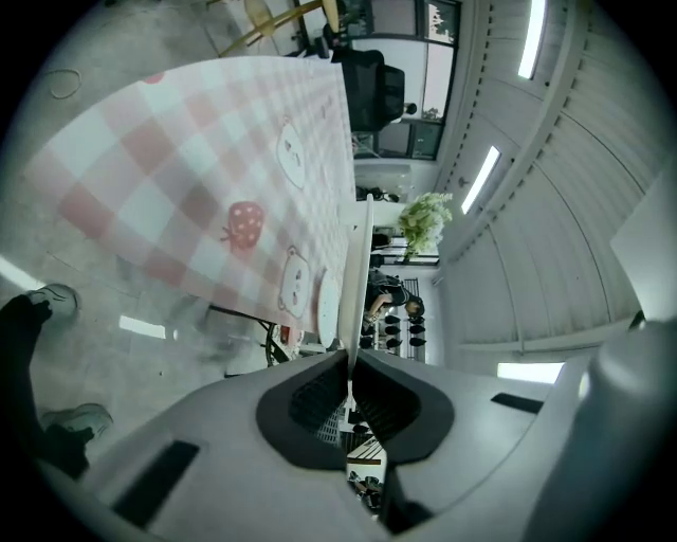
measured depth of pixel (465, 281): 9.4 feet.
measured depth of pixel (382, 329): 8.4 feet.
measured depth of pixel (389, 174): 10.2 feet.
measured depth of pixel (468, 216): 8.9 feet.
